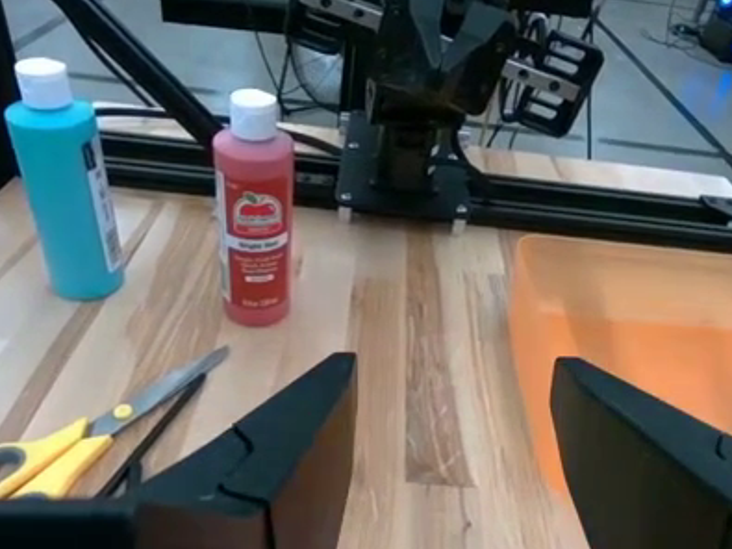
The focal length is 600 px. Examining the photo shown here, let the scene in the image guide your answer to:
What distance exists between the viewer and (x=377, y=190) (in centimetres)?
56.5

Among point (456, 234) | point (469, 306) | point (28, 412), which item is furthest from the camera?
point (456, 234)

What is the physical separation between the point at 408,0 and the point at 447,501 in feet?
0.900

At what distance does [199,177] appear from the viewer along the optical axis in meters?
0.572

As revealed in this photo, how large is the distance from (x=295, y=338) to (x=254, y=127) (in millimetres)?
153

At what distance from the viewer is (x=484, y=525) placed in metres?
0.330

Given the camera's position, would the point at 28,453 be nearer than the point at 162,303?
Yes

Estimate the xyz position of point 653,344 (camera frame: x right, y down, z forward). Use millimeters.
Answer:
(229, 55, 465)

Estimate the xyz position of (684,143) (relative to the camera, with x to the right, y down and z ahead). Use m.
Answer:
(1.814, -0.744, 3.302)

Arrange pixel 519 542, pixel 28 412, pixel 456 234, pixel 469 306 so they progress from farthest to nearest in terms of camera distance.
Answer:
pixel 456 234
pixel 469 306
pixel 28 412
pixel 519 542

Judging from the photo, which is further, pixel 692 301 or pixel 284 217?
pixel 692 301

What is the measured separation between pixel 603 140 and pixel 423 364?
3.163 meters

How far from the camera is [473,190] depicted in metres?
0.603

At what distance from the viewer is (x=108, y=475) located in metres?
0.336

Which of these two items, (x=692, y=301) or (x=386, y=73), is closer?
(x=386, y=73)

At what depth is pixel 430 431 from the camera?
0.379m

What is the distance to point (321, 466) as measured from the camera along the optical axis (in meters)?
0.079

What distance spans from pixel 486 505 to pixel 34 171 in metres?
0.340

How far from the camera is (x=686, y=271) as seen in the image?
1.542ft

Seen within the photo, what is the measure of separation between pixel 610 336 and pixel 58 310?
413 millimetres

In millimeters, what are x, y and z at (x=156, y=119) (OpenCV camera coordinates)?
(-231, -172, 680)

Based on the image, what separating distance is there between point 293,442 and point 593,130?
11.790 ft

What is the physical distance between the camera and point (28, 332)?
41.7 cm
